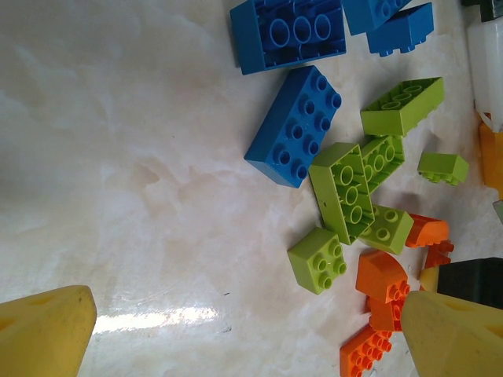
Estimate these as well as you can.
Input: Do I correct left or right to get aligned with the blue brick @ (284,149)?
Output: I'm going with right.
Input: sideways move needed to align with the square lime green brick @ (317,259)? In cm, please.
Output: 4.4 centimetres to the right.
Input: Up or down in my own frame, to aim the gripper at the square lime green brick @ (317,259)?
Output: The gripper should go down.
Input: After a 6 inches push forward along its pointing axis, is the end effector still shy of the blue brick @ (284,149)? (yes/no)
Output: No
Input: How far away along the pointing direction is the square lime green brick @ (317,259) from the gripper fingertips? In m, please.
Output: Around 0.092 metres to go.
